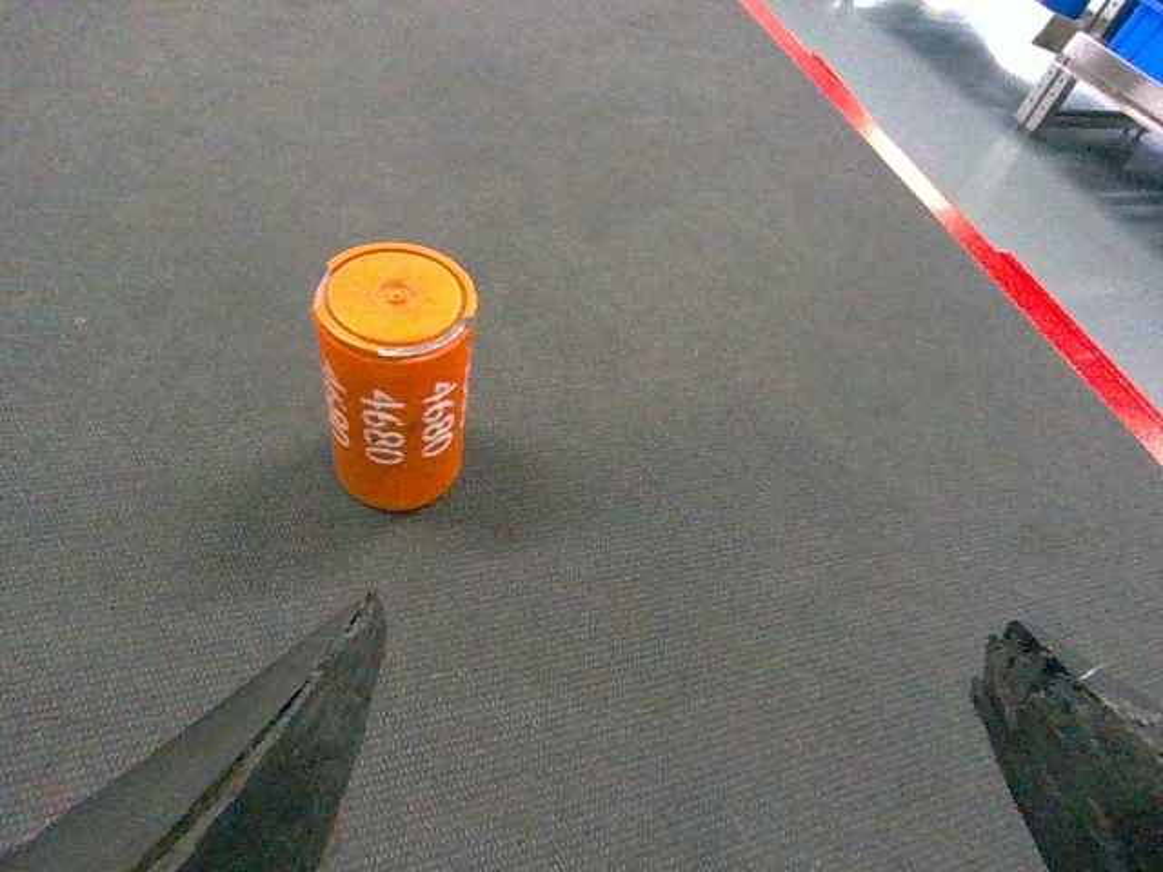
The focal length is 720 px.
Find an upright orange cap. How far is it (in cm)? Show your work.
Pixel: (395, 376)
Endpoints: (324, 376), (469, 376)
Span in the image = 469 − 324 = 145 px
Physical span ≈ 3.9 cm
Depth = focal length × physical span / span in the image = 720 × 3.9 / 145 = 19.4 cm
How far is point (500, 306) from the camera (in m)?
0.313
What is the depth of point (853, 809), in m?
0.205
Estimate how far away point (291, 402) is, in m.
0.257
